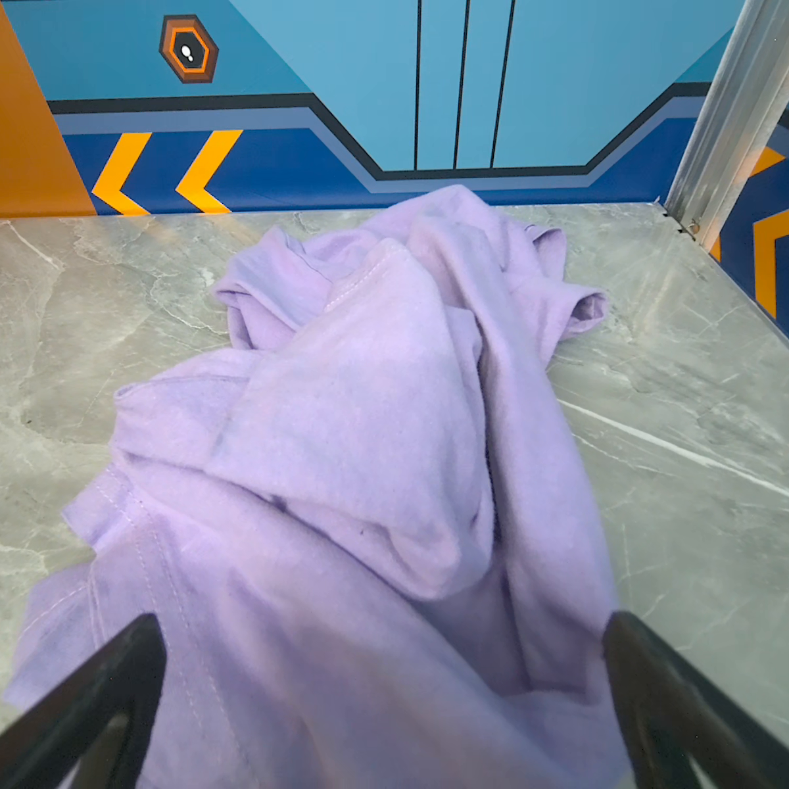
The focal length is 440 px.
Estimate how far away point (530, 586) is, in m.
0.144
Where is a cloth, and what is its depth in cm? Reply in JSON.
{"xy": [339, 505], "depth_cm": 12.5}
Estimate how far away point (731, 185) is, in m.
0.398
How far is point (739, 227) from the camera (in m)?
0.399
